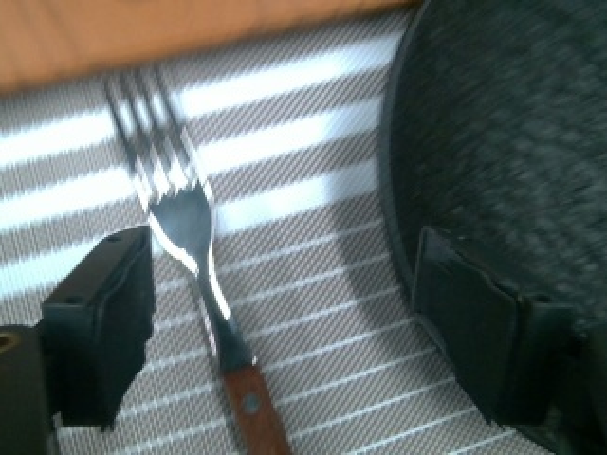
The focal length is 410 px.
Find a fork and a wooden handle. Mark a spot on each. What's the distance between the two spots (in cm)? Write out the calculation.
Fork: at (173, 192), depth ≈ 14.9 cm
Wooden handle: at (243, 382), depth ≈ 13.9 cm
Offset across the image ≈ 7.0 cm
Depth offset = 14.9 - 13.9 = 1.0 cm
Distance = sqrt(offset across the image^2 + depth offset^2) = sqrt(7.0^2 + 1.0^2) = 7.1 cm
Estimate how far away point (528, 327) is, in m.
0.064
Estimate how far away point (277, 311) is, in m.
0.149
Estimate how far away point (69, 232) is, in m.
0.146
